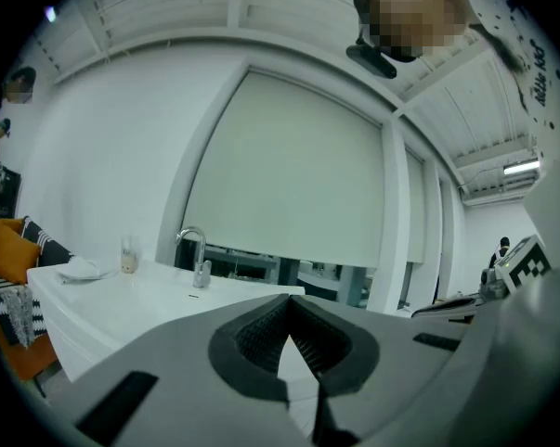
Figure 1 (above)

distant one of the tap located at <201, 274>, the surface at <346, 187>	the surface at <346, 187>
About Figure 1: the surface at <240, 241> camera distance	822 millimeters
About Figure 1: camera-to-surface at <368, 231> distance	1055 millimeters
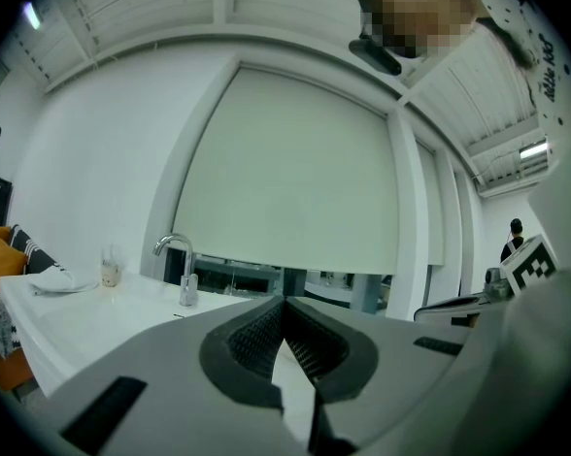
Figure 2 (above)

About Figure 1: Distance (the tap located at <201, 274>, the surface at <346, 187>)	1109 millimeters
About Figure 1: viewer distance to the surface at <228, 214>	817 millimeters
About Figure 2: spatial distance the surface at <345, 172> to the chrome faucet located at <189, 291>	1085 millimeters
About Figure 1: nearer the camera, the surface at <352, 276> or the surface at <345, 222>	the surface at <345, 222>
